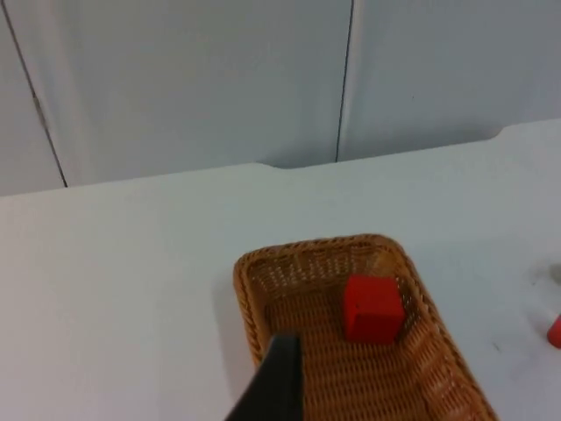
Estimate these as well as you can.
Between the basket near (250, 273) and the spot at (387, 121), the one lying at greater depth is the spot at (387, 121).
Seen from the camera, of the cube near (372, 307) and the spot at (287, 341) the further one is the cube near (372, 307).
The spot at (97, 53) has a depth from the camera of 61.6cm.
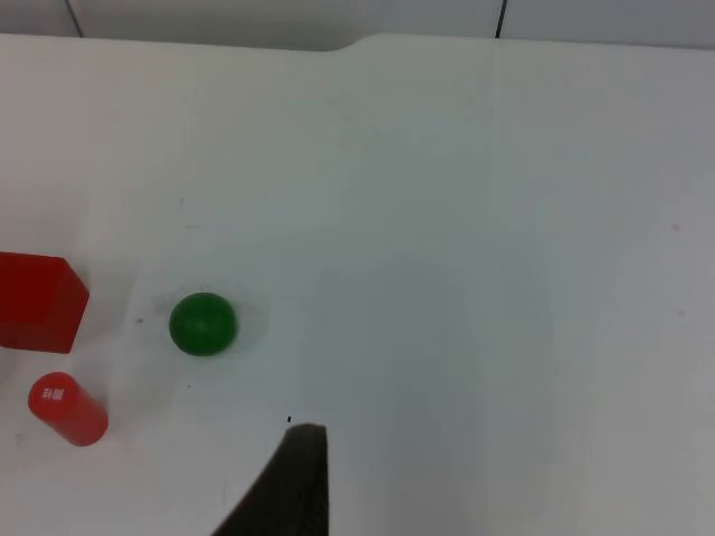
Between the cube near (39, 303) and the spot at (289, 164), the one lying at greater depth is the spot at (289, 164).
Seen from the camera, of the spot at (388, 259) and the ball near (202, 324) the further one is the spot at (388, 259).
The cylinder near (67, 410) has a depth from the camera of 39.3cm.
